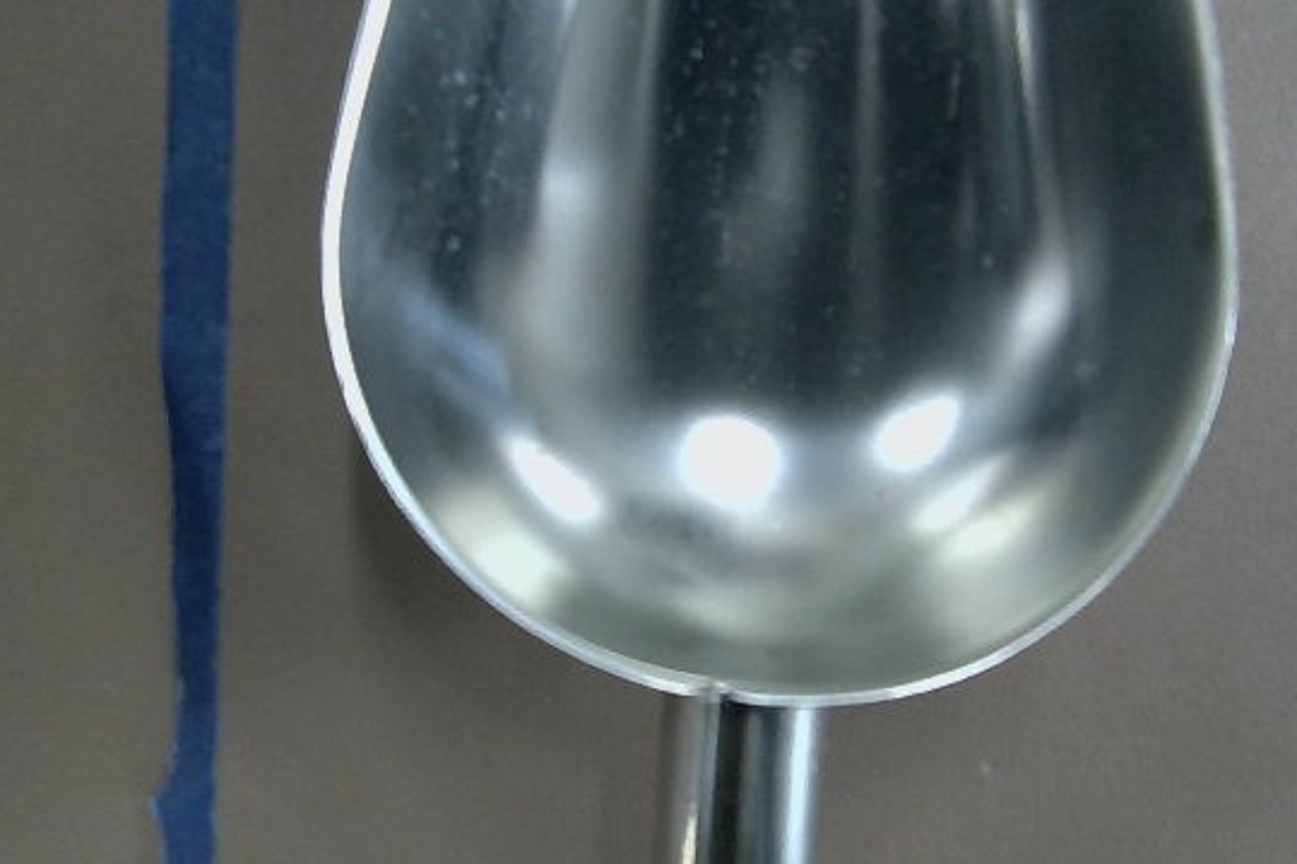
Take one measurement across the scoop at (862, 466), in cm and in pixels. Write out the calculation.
Actual span ≈ 9.8 cm
Edges: (376, 466), (1189, 466)
Apparent span = 1189 - 376 = 813 px
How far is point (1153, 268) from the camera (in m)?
0.141
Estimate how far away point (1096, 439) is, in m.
0.139
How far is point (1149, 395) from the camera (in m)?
0.138
